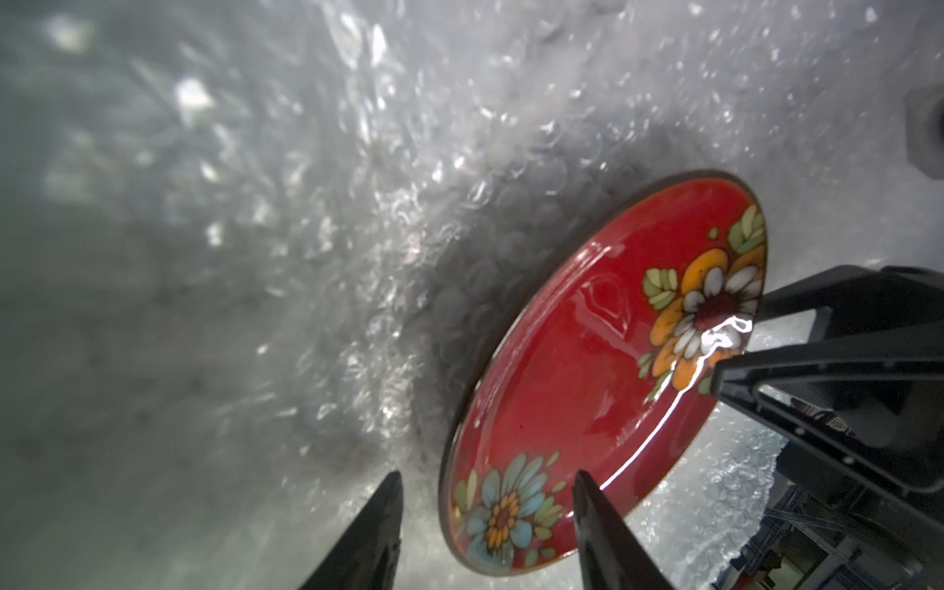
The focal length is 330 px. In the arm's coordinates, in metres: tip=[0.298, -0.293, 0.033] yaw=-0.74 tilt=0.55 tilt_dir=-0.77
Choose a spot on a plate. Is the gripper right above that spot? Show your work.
Plate: at (485, 475)
Where the gripper would land: (469, 465)
Offset right in the image ≈ 0.007 m
Offset up in the image ≈ -0.012 m
Image right, in the arm's axes = (cos(yaw), sin(yaw)) = (cos(-0.74), sin(-0.74)) = (0.738, -0.674)
Image up, in the arm's axes = (-sin(yaw), cos(yaw)) = (0.674, 0.738)
Move = offset right * image right + offset up * image up = 0.007 * (0.738, -0.674) + (-0.012) * (0.674, 0.738) = (-0.003, -0.014) m
Target = tip + move = (0.298, -0.293) + (-0.003, -0.014) = (0.295, -0.307) m
Length of the move = sqrt((-0.003)^2 + (-0.014)^2) = 0.014 m
Lined up (within 0.02 m)? 0.014 < 0.02, so yes
